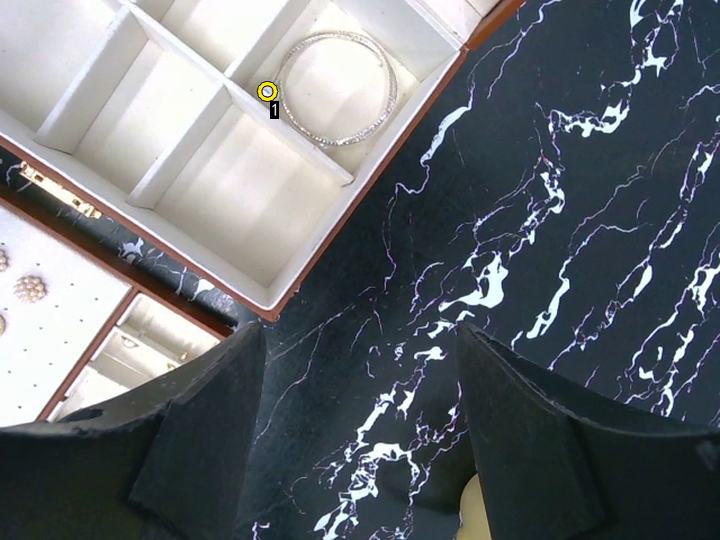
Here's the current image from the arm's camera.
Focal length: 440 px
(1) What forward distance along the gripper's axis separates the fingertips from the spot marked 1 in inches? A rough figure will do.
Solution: ~6 inches
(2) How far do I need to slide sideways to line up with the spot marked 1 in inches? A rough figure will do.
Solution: left 2 inches
